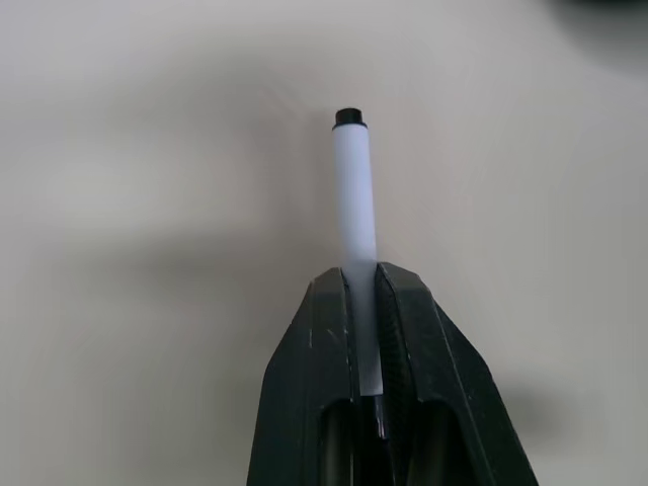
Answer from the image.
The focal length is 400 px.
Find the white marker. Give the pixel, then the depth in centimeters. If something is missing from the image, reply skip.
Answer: (354,192), 9.2 centimetres
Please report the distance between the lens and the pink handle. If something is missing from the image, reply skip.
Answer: skip
